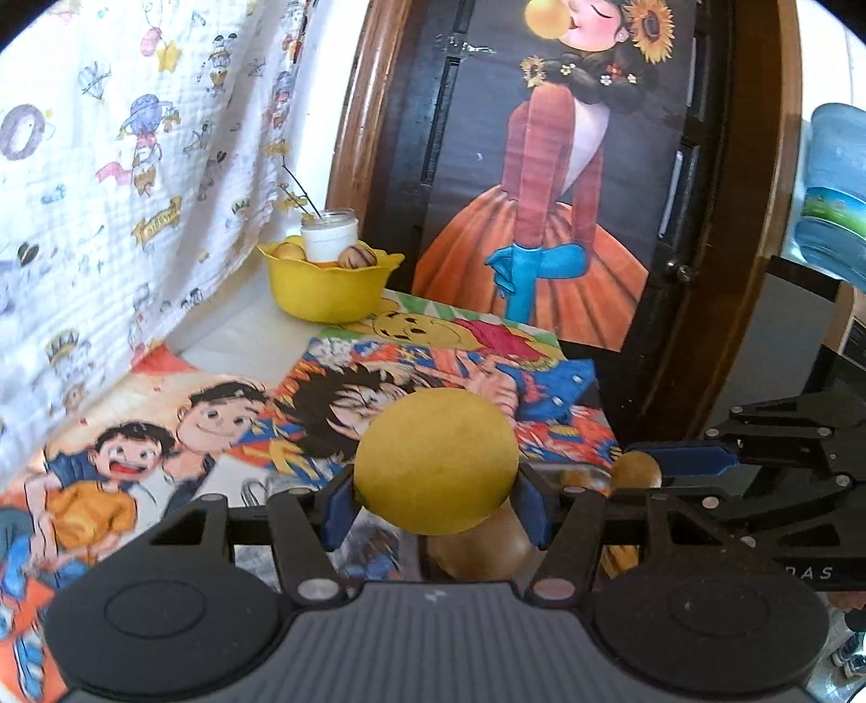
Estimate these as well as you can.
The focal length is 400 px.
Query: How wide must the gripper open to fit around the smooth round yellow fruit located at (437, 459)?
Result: A gripper closing on the smooth round yellow fruit located at (437, 459) needs an opening of about 51 millimeters.
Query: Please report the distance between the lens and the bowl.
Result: The depth of the bowl is 521 millimeters.
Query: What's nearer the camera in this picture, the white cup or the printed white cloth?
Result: For the white cup versus the printed white cloth, closer to the camera is the printed white cloth.
